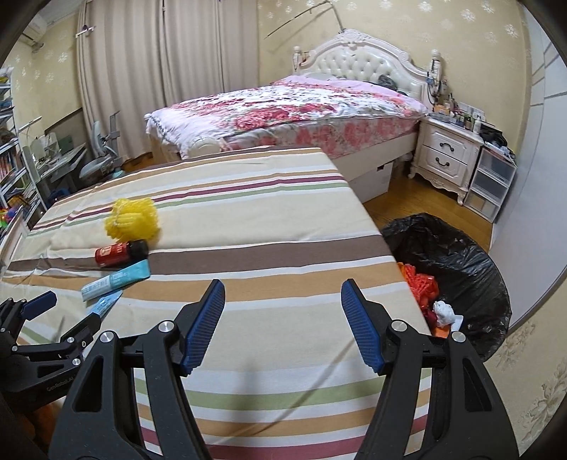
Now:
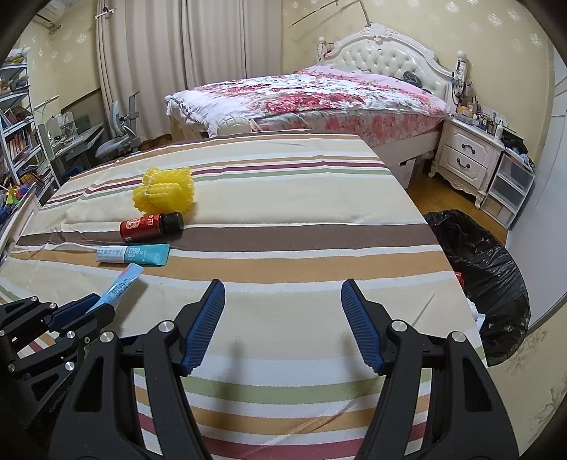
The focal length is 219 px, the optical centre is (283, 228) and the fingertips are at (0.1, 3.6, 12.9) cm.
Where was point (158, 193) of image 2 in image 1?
[125, 223]
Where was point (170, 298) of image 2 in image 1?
[137, 317]
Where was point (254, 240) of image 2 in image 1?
[206, 263]
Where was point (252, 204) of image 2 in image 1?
[206, 228]
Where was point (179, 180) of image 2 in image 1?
[142, 210]
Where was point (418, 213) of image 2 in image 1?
[370, 224]
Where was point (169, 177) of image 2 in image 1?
[133, 207]
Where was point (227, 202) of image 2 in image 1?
[186, 227]
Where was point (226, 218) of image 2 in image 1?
[183, 243]
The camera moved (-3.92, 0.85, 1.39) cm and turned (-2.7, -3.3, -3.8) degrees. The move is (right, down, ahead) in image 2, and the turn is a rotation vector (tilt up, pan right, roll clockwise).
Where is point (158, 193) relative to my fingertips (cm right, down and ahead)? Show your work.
Same point in image 1: (125, 223)
Lens distortion: too large to triangulate
Depth by eye ≈ 19.6 cm
Right of the camera ≈ -12.8 cm
Down from the camera ≈ -3.6 cm
From the fingertips = (right, down, depth) - fingertips = (-12.8, -3.6, 19.6) - (0.1, 3.6, 12.9) = (-12.9, -7.2, 6.7) cm
Would the fingertips close on that exact spot? no
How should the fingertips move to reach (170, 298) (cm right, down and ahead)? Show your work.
Same point in image 1: (137, 317)
Lens distortion: too large to triangulate
Depth by eye ≈ 15.1 cm
Right of the camera ≈ -9.0 cm
Down from the camera ≈ 5.6 cm
From the fingertips = (right, down, depth) - fingertips = (-9.0, 5.6, 15.1) - (0.1, 3.6, 12.9) = (-9.1, 2.0, 2.2) cm
Would the fingertips close on that exact spot? no
